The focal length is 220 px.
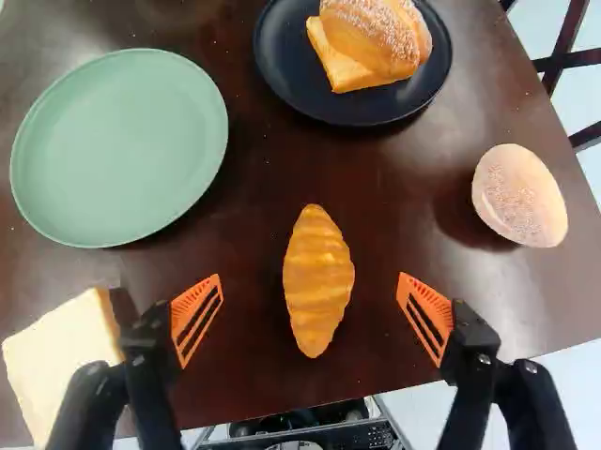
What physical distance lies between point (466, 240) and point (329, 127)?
0.669ft

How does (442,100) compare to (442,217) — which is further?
(442,100)

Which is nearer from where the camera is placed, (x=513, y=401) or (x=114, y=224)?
(x=513, y=401)

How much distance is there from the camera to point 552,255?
240 millimetres

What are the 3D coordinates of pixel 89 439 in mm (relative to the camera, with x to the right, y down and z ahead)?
(-83, 75, 79)

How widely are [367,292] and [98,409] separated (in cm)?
20.6

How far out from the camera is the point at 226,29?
29.7cm

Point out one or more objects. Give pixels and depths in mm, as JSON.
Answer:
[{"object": "round dark plate", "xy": [285, 70], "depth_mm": 278}, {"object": "empty round green plate", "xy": [122, 151], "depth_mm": 252}, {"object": "dark brown wooden table", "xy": [385, 187], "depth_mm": 255}, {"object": "golden filled bun", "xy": [371, 37], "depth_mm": 221}]

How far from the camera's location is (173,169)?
0.247 m

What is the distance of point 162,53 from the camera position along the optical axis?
26.8 centimetres

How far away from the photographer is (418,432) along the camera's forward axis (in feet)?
2.736

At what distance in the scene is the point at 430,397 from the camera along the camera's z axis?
861mm

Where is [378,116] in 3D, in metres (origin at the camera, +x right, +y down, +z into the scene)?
(0.081, -0.146, 0.262)

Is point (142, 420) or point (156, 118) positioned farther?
point (156, 118)

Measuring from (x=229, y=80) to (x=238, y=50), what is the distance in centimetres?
4.9

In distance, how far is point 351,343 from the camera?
0.222m

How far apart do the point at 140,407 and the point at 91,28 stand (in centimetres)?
49.1

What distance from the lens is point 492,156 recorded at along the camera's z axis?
219 millimetres
